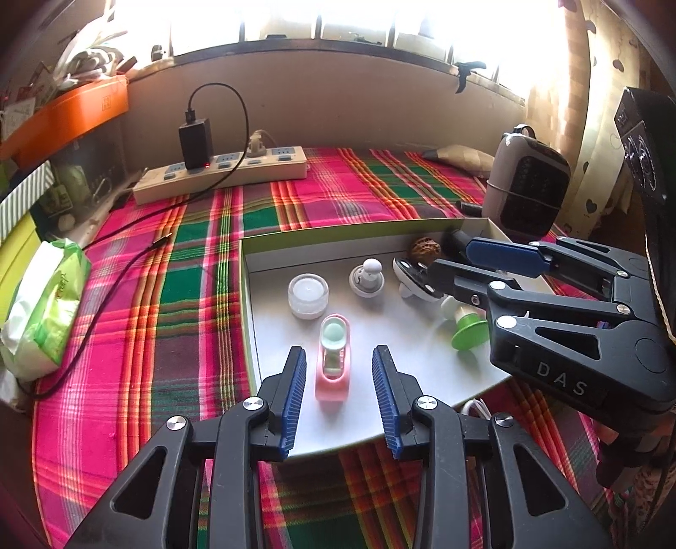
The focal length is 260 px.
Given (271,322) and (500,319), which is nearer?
(500,319)

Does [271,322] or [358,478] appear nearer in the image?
[358,478]

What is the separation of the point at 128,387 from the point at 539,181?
0.43 m

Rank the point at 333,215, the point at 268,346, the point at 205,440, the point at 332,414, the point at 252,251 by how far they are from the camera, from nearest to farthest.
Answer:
1. the point at 205,440
2. the point at 332,414
3. the point at 268,346
4. the point at 252,251
5. the point at 333,215

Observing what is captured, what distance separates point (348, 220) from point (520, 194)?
205 mm

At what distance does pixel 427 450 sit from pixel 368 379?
0.283 ft

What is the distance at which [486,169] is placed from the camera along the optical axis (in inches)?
15.60

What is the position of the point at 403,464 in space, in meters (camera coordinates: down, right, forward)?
(0.097, 0.036, 0.116)

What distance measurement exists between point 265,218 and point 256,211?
20 mm

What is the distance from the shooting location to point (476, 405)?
103 mm

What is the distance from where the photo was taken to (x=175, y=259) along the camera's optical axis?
20.5 centimetres

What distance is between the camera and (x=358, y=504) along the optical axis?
99 millimetres

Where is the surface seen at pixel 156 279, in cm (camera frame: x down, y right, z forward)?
(-0.7, -15.8, 18.7)

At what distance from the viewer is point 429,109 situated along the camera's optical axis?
0.42m

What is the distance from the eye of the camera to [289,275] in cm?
19.8

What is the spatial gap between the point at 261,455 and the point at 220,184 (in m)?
0.33

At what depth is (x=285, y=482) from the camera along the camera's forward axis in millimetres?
105

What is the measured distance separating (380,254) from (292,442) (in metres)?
0.18

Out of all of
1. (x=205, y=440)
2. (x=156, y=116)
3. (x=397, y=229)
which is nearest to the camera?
(x=205, y=440)

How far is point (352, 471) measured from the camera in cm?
11.2

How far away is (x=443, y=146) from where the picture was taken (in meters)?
0.49

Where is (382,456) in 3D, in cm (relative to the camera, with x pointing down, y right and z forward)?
(9.2, 2.4, 11.8)

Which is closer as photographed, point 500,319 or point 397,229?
point 500,319
